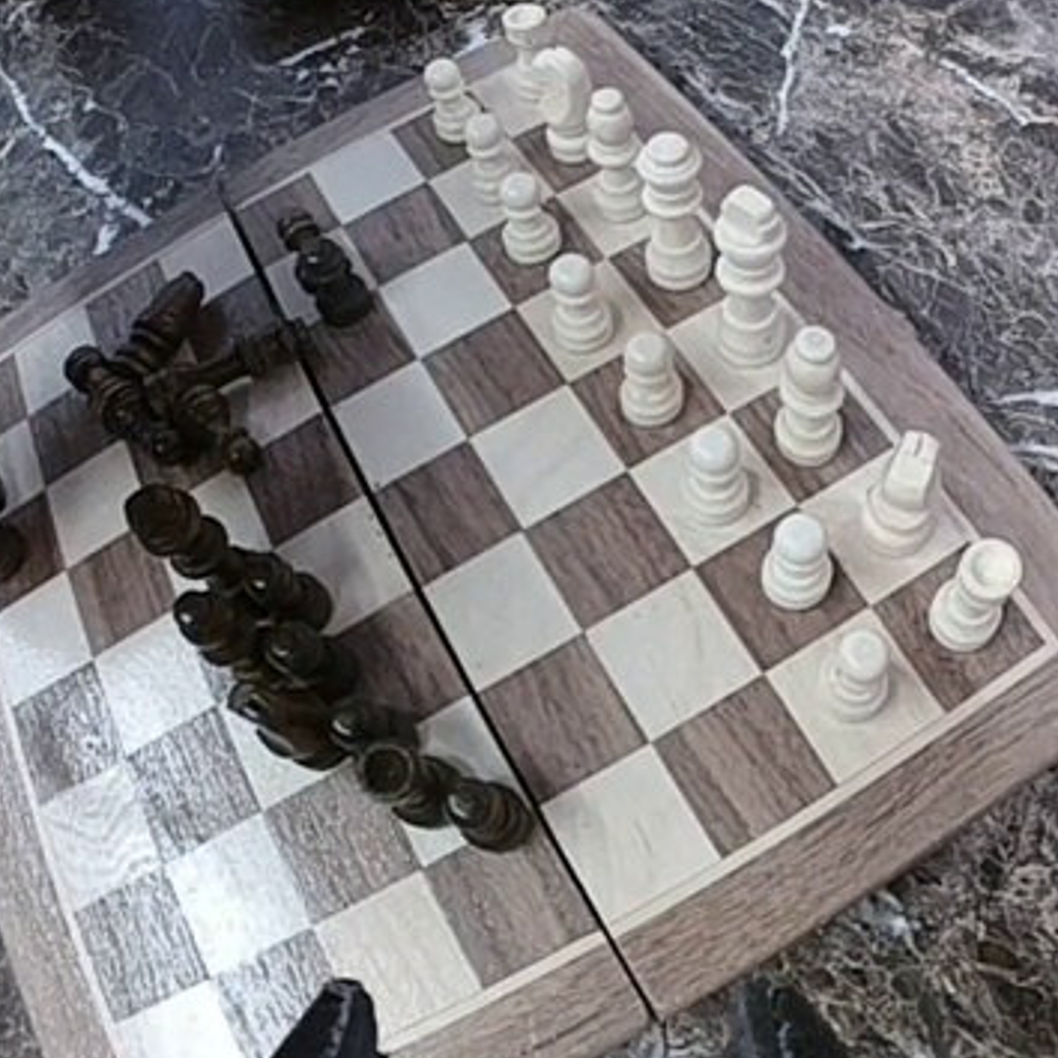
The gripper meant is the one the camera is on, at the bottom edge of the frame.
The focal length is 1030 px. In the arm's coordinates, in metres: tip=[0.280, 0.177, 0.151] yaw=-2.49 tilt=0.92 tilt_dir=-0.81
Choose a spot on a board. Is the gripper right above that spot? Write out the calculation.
Board: at (590, 653)
Spot straight below the gripper: (638, 1005)
Gap right in the picture ≈ -0.009 m
Gap up in the picture ≈ 0.079 m
Picture right, in the arm's axes = (cos(yaw), sin(yaw)) = (cos(-2.49), sin(-2.49)) = (-0.795, -0.606)
Picture up, in the arm's axes = (-sin(yaw), cos(yaw)) = (0.606, -0.795)
Move = gap right * picture right + gap up * picture up = -0.009 * (-0.795, -0.606) + 0.079 * (0.606, -0.795) = (0.055, -0.057) m
Goal = tip + move = (0.280, 0.177) + (0.055, -0.057) = (0.335, 0.120) m
Distance to move = sqrt(0.055^2 + (-0.057)^2) = 0.079 m
Lined up (within 0.02 m)? 0.079 >= 0.02, so no
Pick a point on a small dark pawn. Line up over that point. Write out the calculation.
Small dark pawn: at (297, 653)
Spot straight below the gripper: (638, 1005)
Gap right in the picture ≈ -0.071 m
Gap up in the picture ≈ 0.074 m
Picture right, in the arm's axes = (cos(yaw), sin(yaw)) = (cos(-2.49), sin(-2.49)) = (-0.795, -0.606)
Picture up, in the arm's axes = (-sin(yaw), cos(yaw)) = (0.606, -0.795)
Move = gap right * picture right + gap up * picture up = -0.071 * (-0.795, -0.606) + 0.074 * (0.606, -0.795) = (0.101, -0.016) m
Goal = tip + move = (0.280, 0.177) + (0.101, -0.016) = (0.381, 0.161) m
Distance to move = sqrt(0.101^2 + (-0.016)^2) = 0.102 m
Already lined up (within 0.02 m)? 0.102 >= 0.02, so no
